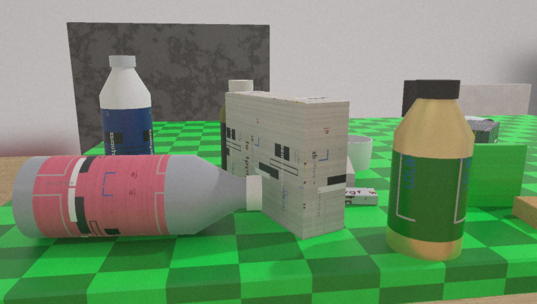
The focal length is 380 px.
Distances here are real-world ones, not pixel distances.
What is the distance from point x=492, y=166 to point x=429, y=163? ~15.7 cm
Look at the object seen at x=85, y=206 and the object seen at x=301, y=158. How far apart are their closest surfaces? ~1.2 cm
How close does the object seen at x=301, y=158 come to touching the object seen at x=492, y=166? ~14.8 cm
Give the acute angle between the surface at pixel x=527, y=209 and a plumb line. ~0 deg
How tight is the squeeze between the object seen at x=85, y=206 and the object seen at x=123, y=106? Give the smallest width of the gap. ~11.1 cm
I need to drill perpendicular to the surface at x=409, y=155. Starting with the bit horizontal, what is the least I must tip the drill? ~1 deg
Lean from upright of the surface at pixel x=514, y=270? ~0 deg
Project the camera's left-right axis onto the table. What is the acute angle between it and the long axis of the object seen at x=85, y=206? ~3 deg
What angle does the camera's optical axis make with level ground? ~12 deg
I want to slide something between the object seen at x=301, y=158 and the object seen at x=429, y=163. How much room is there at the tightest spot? ~3.6 cm
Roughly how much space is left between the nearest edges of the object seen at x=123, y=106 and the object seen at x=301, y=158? ~11.2 cm
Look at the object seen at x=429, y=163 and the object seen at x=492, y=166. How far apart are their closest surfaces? ~8.6 cm
